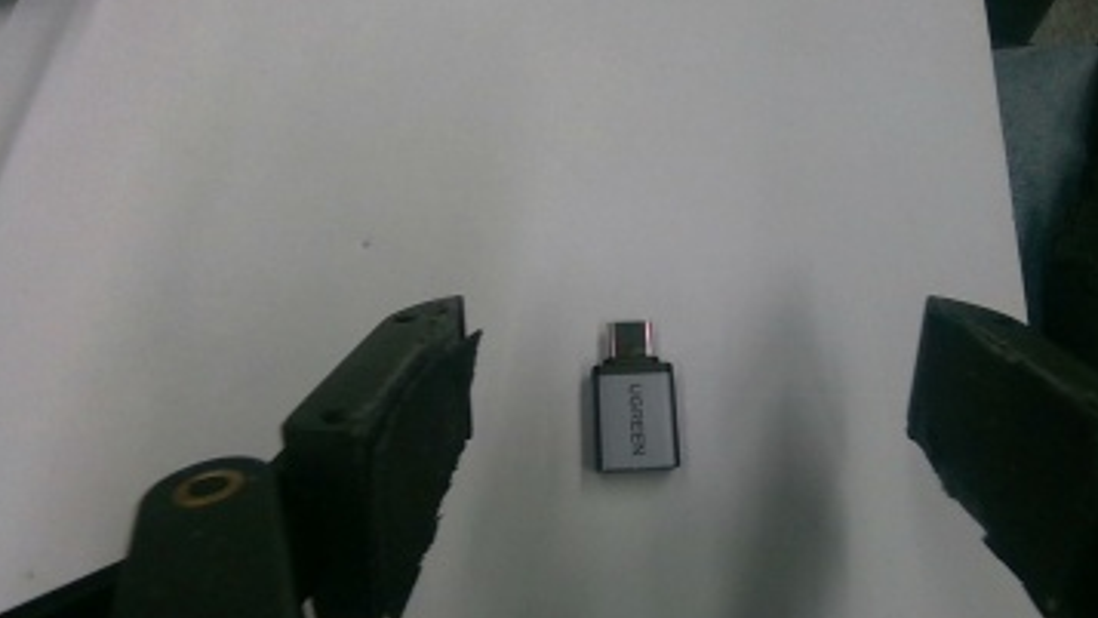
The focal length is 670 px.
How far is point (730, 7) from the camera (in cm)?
15.5
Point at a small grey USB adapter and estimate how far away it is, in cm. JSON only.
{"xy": [635, 419], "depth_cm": 11.6}
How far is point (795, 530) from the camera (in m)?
0.12
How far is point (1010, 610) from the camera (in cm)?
12.0
